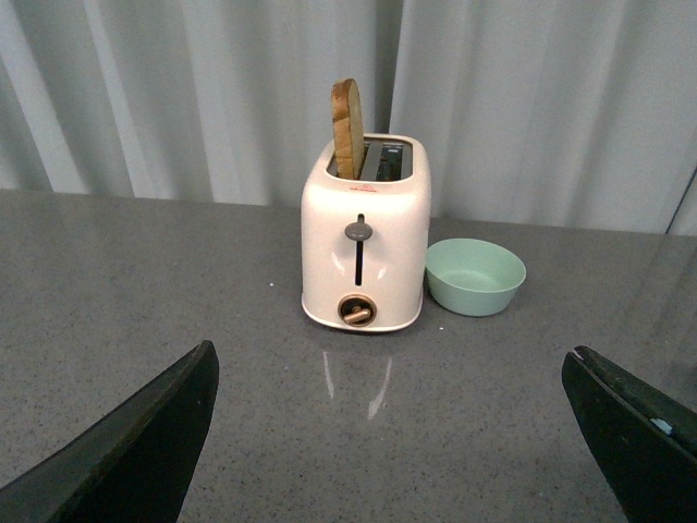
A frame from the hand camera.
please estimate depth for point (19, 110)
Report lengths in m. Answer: About 0.718 m
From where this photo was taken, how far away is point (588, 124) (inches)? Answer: About 24.2 in
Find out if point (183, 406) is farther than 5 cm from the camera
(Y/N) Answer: Y
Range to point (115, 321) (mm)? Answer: About 486 mm
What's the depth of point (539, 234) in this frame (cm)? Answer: About 69.8 cm
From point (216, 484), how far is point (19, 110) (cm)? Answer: About 73.3 cm
